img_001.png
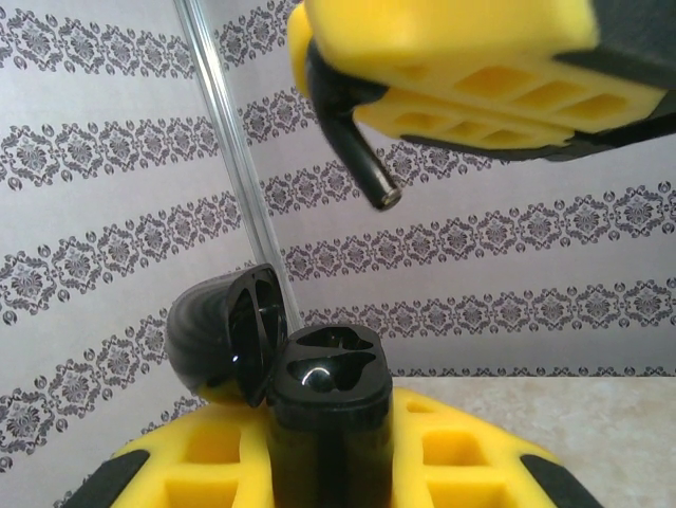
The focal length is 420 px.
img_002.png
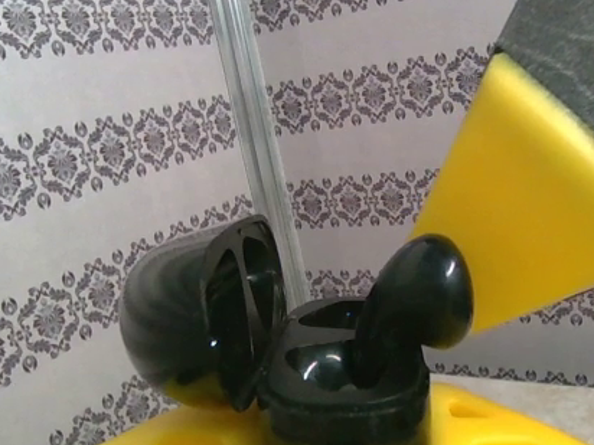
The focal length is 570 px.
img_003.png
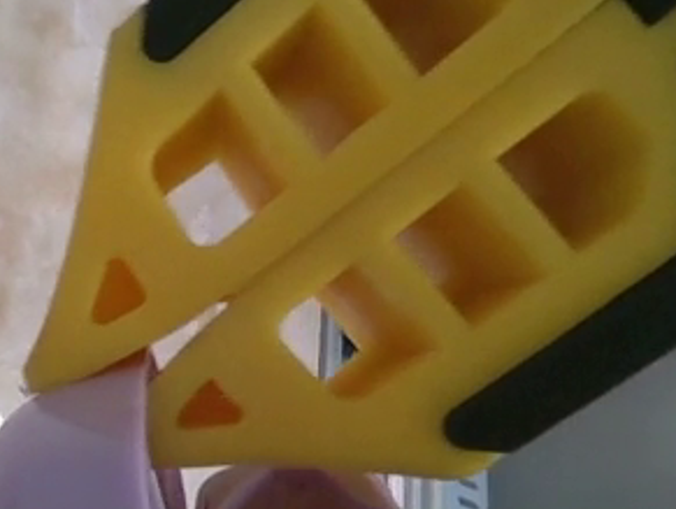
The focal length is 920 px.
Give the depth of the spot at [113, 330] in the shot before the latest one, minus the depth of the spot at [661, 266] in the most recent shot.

52.4 cm.

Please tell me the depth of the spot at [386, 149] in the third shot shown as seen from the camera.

7.7 cm.

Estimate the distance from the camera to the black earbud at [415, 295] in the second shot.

7.1 cm.

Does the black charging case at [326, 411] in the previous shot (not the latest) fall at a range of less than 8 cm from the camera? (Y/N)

Y.

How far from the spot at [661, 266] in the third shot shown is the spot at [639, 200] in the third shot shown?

0.6 cm.

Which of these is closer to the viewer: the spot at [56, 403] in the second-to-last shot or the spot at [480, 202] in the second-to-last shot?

The spot at [480, 202] in the second-to-last shot.

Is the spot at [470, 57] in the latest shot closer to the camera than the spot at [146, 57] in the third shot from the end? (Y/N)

Y.

